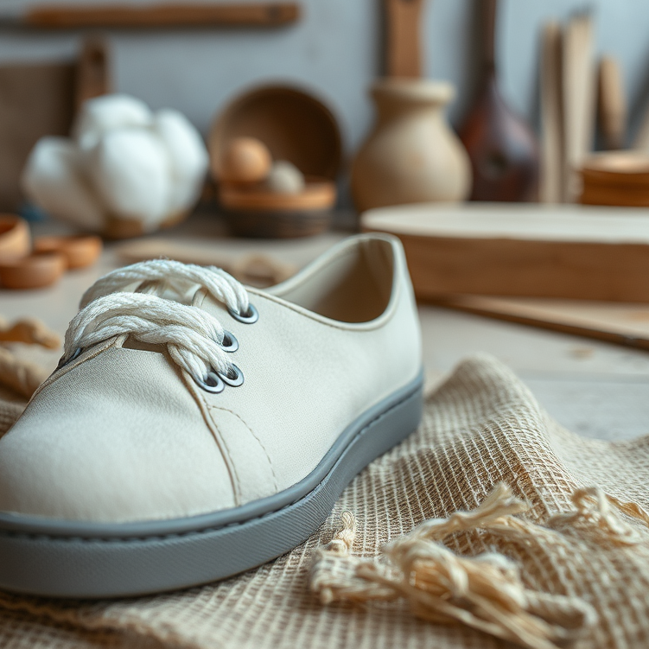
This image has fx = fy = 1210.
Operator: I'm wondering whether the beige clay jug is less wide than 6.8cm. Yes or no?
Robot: No.
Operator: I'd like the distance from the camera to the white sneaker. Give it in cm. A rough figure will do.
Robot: 52cm.
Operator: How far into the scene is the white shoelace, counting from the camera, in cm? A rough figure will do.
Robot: 54cm.
